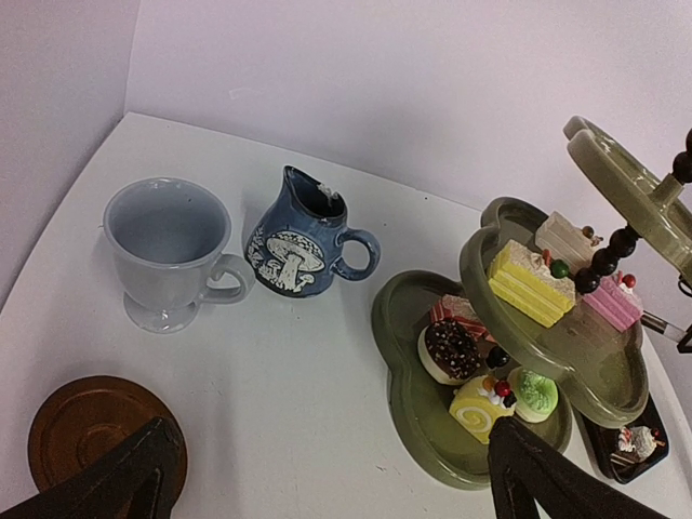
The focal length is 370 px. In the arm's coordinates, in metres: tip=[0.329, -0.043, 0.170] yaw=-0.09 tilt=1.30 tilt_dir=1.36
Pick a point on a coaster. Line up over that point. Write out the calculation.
Coaster: at (92, 427)
Where the gripper would land: (235, 507)
Offset right in the image ≈ -0.105 m
Offset up in the image ≈ 0.028 m
Image right, in the arm's axes = (cos(yaw), sin(yaw)) = (cos(-0.09), sin(-0.09)) = (0.996, -0.090)
Image up, in the arm's axes = (-sin(yaw), cos(yaw)) = (0.090, 0.996)
Move = offset right * image right + offset up * image up = -0.105 * (0.996, -0.090) + 0.028 * (0.090, 0.996) = (-0.102, 0.037) m
Target = tip + move = (0.329, -0.043) + (-0.102, 0.037) = (0.227, -0.006) m
Length of the move = sqrt((-0.102)^2 + 0.037^2) = 0.109 m
Lined up to begin with (within 0.02 m)? 0.109 >= 0.02, so no
